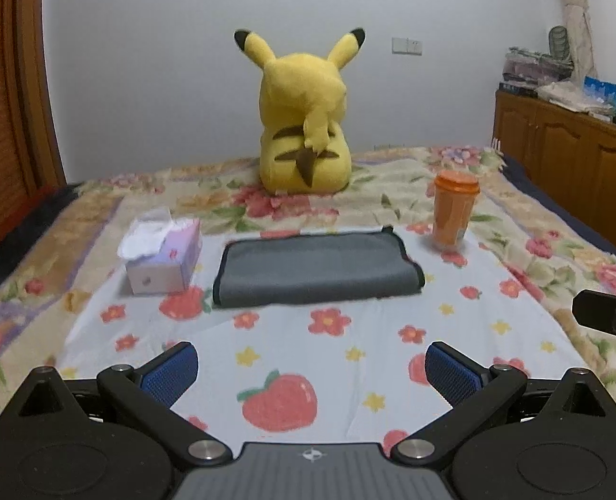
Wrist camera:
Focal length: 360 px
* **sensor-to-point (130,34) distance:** 143 centimeters
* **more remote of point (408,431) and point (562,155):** point (562,155)
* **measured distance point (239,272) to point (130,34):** 169 centimeters
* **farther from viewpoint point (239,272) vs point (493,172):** point (493,172)
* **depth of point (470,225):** 73 centimeters
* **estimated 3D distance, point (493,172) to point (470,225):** 46 centimeters
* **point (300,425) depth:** 32 centimeters
